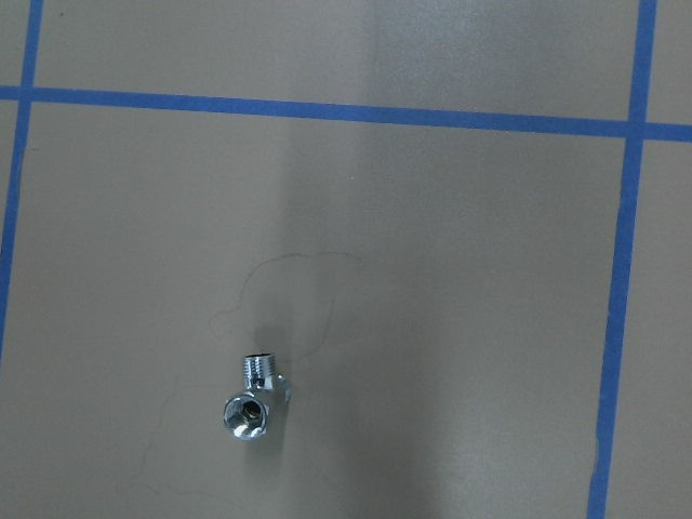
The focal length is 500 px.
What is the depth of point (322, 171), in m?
0.322
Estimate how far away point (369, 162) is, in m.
0.318
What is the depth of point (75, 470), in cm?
34.0
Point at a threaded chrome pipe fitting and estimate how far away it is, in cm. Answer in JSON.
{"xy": [249, 411], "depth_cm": 28.1}
